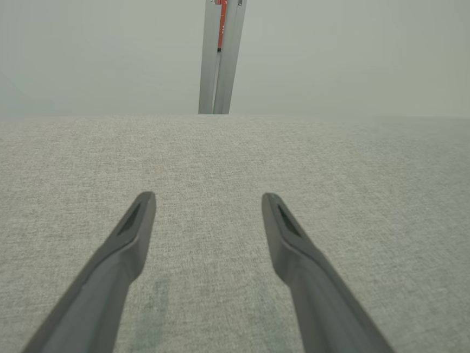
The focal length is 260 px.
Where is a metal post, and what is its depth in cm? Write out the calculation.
Position in the image: (227, 55)
Edge pixels: (201, 55), (237, 58)
Apparent size = √((237 − 201)² + (58 − 55)²) = 36 px
Real size ≈ 7.6 cm
Depth = focal length × real size ÷ apparent size = 260 × 7.6 ÷ 36 = 54.9 cm
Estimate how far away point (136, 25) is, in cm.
49.3
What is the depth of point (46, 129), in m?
0.256
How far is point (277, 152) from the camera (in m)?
0.239
